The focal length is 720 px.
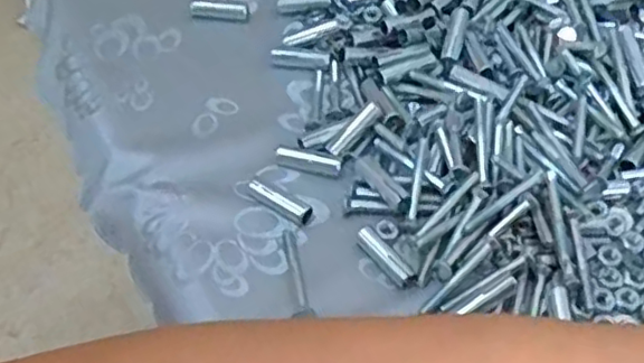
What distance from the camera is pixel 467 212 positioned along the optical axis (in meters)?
0.390

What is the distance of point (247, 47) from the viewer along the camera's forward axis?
1.613 feet

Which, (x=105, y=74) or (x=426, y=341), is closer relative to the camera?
(x=426, y=341)

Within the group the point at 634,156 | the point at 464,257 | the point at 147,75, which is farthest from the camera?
the point at 147,75

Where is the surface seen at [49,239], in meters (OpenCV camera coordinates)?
(-0.480, 0.103, 1.294)

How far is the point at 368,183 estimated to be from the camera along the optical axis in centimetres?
41.8

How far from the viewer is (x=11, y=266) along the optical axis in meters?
1.275

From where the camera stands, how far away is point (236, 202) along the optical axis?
40.8 cm

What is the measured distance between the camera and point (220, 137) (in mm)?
443

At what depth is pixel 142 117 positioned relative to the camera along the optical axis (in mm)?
454

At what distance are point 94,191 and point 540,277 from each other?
262mm

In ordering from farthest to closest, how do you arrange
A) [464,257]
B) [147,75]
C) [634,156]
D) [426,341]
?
[147,75]
[634,156]
[464,257]
[426,341]

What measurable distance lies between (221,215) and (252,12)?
0.590 ft

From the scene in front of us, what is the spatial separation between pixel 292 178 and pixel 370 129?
0.057m

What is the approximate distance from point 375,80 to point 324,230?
0.370 ft

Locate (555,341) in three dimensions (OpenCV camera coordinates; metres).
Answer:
(0.090, 0.061, 0.270)

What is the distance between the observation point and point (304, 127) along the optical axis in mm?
440

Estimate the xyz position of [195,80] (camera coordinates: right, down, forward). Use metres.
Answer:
(-0.082, -0.065, 0.477)

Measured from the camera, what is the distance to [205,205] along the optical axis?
405mm

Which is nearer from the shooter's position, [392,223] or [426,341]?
[426,341]

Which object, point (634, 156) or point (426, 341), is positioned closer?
point (426, 341)

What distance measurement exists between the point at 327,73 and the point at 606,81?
0.178 m

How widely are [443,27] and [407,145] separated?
9.1cm
